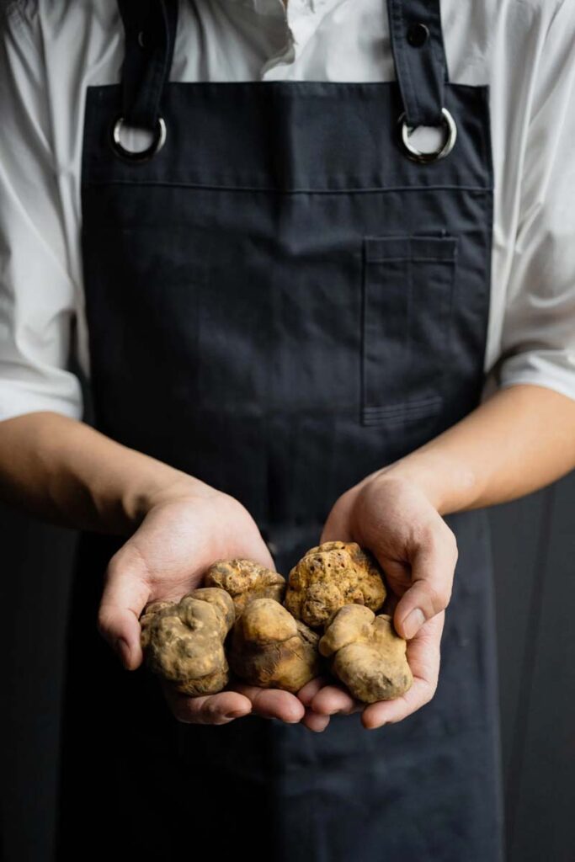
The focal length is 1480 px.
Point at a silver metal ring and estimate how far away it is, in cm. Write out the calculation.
Location: (433, 152)
Edge pixels: (403, 145), (456, 135)
Size in the image = sqrt((456 - 403)**2 + (145 - 135)**2) = 54 px
Physical size ~ 4.2 cm
Depth = focal length * physical size / size in the image = 1480 * 4.2 / 54 = 115.1 cm
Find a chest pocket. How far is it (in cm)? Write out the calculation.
Location: (404, 326)
Edge pixels: (396, 424), (413, 236)
Size in the image = sqrt((413 - 396)**2 + (424 - 236)**2) = 189 px
Physical size ~ 15.4 cm
Depth = focal length * physical size / size in the image = 1480 * 15.4 / 189 = 120.6 cm
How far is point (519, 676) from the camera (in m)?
1.612
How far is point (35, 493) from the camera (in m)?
1.218
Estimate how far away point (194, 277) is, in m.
1.194
